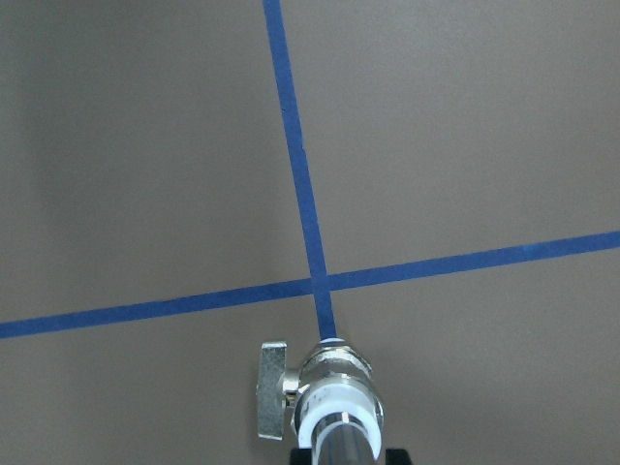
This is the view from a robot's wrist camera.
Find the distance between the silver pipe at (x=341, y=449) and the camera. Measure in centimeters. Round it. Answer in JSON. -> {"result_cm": 16}
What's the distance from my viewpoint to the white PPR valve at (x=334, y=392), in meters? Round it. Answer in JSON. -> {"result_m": 0.19}
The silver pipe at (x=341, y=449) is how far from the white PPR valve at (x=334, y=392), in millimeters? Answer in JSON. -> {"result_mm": 30}
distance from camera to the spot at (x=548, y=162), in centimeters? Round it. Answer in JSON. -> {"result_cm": 26}
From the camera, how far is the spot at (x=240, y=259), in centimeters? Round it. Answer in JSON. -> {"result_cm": 27}
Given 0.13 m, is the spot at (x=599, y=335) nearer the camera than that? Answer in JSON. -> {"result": false}
